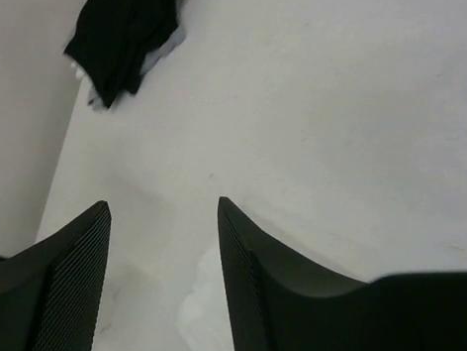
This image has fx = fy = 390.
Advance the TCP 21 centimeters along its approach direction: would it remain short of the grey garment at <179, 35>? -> yes
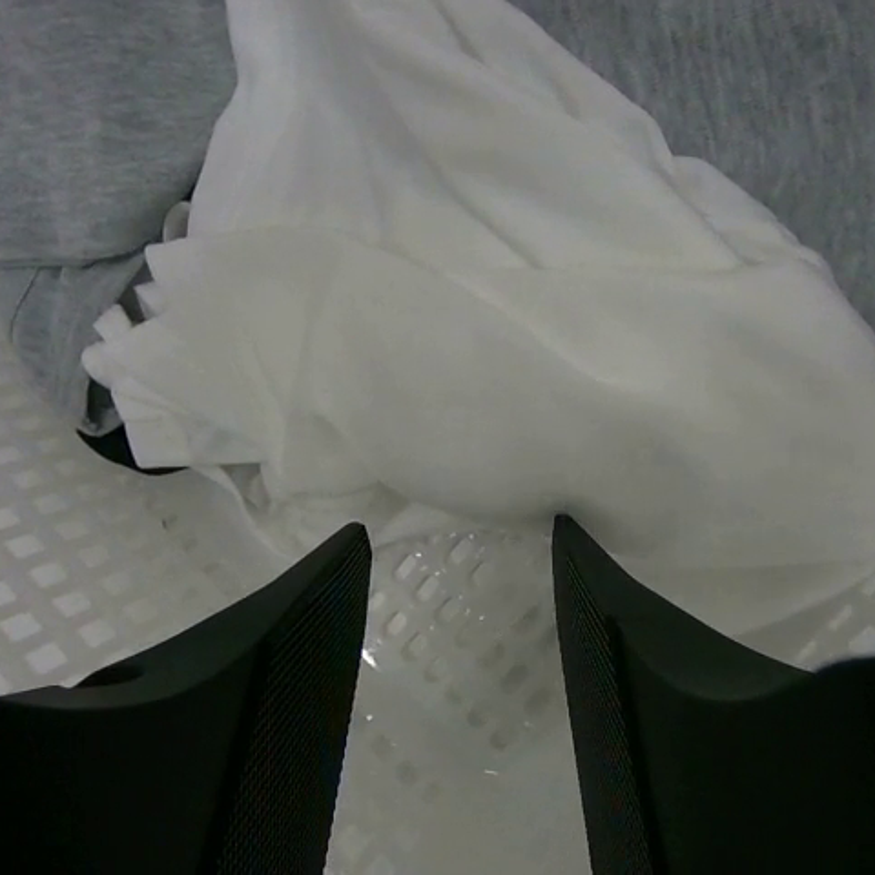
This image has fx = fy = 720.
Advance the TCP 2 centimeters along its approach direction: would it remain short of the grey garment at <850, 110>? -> yes
